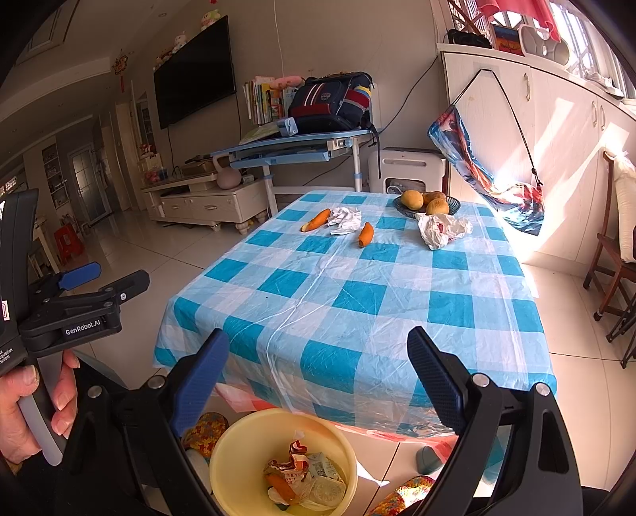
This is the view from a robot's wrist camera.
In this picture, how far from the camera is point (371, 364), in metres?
In this image, the depth of point (371, 364) is roughly 0.198 meters.
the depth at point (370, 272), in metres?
From where the picture was taken, point (370, 272) is about 0.324 meters away.
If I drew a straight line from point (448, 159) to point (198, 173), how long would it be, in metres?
The vector from point (448, 159) to point (198, 173) has a length of 1.572 meters.
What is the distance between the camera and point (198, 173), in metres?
The distance from the camera to point (198, 173) is 1.520 meters.
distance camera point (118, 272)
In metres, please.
From the lens, point (118, 272) is about 1.387 meters away.
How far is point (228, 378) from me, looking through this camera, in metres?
From the lens, point (228, 378) is about 0.337 meters away.
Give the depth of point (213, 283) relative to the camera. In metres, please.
Relative to the camera, point (213, 283) sits at a depth of 0.337 meters.
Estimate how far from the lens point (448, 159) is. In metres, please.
Measured from the camera, point (448, 159) is 0.814 meters away.
